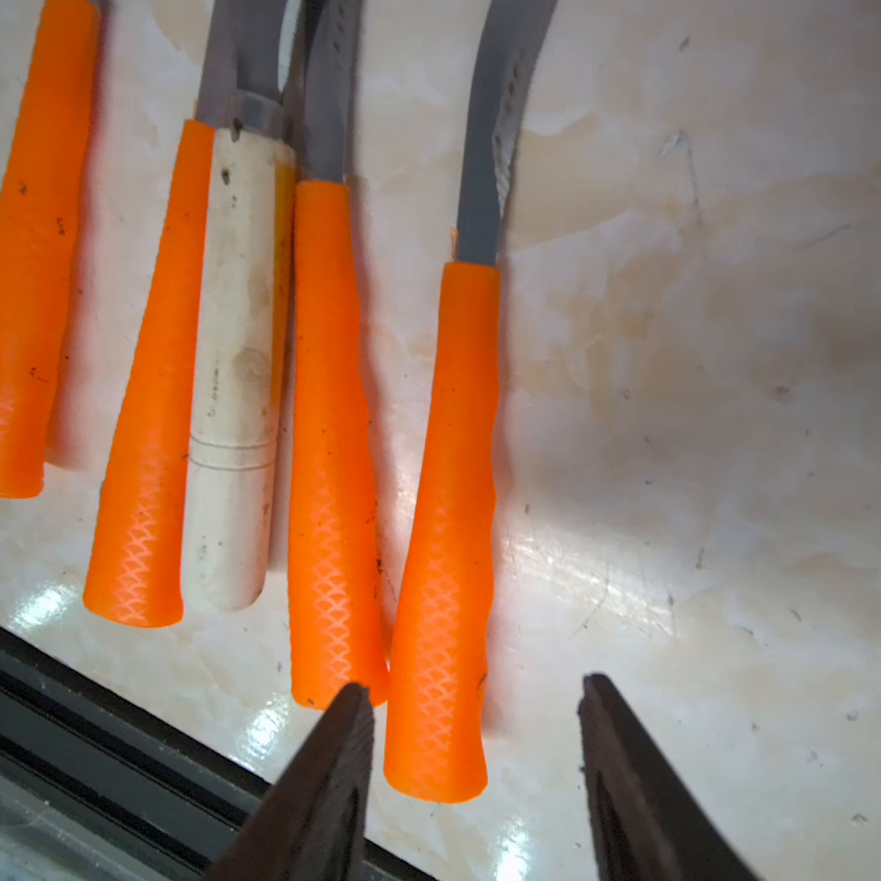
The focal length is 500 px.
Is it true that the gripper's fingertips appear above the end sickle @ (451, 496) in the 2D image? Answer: no
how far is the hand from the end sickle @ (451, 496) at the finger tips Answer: 2.3 in
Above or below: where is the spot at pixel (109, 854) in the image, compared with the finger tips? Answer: below
